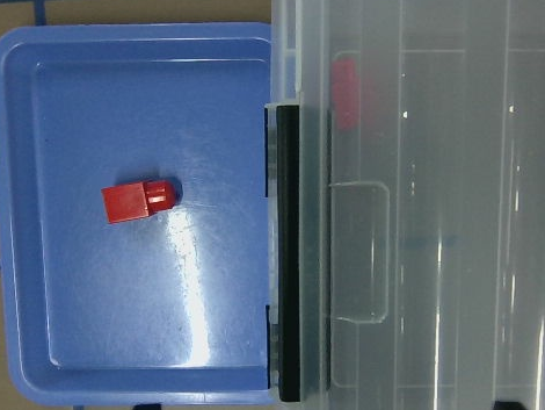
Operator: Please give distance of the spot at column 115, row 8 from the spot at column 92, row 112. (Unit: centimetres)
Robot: 9.4 centimeters
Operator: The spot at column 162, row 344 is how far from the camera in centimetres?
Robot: 50.8 centimeters
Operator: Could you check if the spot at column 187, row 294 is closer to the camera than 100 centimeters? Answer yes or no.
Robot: Yes
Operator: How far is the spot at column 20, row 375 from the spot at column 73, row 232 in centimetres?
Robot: 13.6 centimeters
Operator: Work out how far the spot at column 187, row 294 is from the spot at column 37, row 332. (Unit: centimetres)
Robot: 14.3 centimeters
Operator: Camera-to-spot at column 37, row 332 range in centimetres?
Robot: 50.4 centimeters
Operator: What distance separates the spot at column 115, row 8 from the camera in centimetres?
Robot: 48.4 centimeters
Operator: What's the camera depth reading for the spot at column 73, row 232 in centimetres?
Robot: 50.3 centimeters
